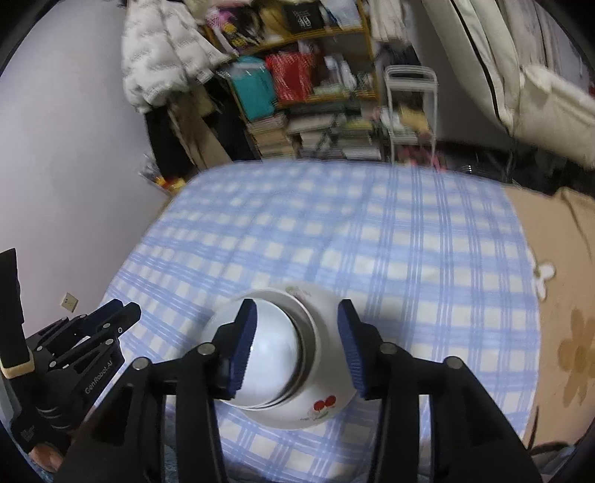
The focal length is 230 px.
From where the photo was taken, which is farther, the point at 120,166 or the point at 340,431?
the point at 120,166

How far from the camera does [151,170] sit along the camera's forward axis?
40.64 inches

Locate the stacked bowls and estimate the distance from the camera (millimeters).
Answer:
[282, 357], 191 millimeters

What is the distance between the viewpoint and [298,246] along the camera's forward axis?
0.370m

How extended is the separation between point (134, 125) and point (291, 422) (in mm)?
1489

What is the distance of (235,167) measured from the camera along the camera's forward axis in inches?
24.18

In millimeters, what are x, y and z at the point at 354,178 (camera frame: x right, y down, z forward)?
(119, -142, 451)

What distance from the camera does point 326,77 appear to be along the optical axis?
888 millimetres

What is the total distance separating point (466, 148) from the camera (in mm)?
1000

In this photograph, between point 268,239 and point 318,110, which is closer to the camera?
point 268,239

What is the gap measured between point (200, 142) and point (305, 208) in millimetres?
969

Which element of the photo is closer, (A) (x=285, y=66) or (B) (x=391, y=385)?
(B) (x=391, y=385)

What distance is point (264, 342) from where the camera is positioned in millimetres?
210

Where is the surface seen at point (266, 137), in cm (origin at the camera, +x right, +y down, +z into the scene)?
(-15.8, -56.3, 108.2)

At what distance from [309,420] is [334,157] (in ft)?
3.740

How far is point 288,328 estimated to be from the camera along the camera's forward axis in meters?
0.201

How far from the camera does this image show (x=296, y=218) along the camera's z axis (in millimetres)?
412

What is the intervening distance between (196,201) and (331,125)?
2.260 feet
